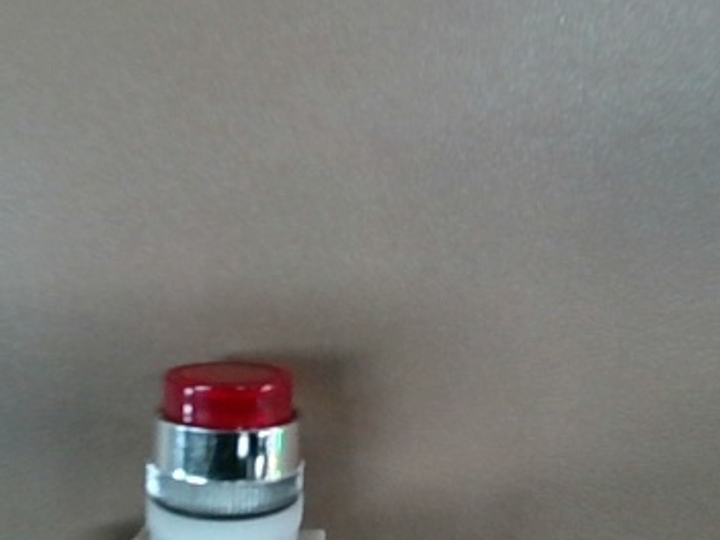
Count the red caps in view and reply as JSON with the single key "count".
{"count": 1}
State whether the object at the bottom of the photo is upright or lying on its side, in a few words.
Upright in the image
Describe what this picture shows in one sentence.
A glossy red push button or indicator light with a shiny silver collar and a white base stands in front of a plain brownish-grey surface.
What's the range from the camera to the surface at <167, 83> in inches?
I'd estimate 5.8 inches.
